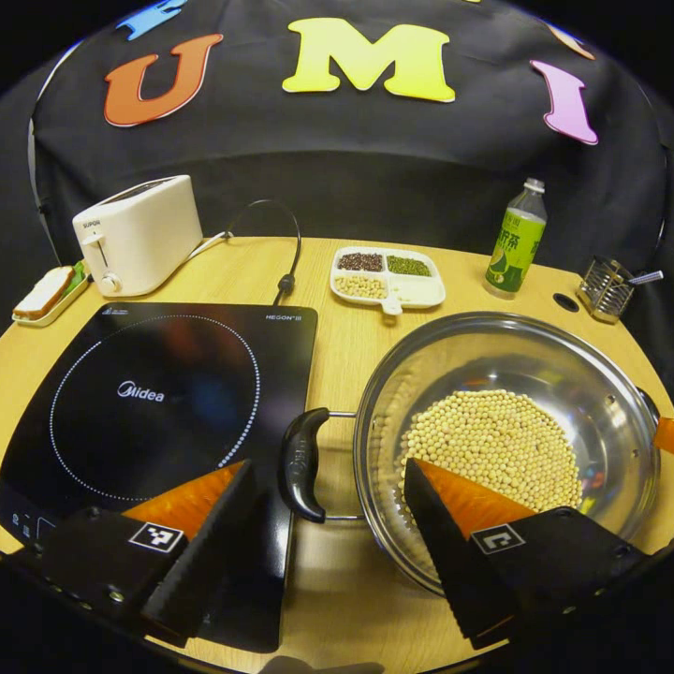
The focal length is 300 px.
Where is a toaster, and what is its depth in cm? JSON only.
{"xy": [140, 235], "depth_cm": 29.4}
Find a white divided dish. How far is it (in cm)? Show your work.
Location: (388, 278)
Opposite edges: (329, 274), (444, 287)
Size in the image = sqrt((444 - 329)**2 + (287 - 274)**2) = 116 px
Physical size ~ 15.3 cm
Depth = focal length * physical size / size in the image = 300 * 15.3 / 116 = 39.6 cm
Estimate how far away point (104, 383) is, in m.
0.186
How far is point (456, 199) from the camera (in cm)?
51.8
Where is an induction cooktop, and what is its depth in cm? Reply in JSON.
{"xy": [154, 403], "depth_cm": 18.0}
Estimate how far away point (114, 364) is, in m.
0.202
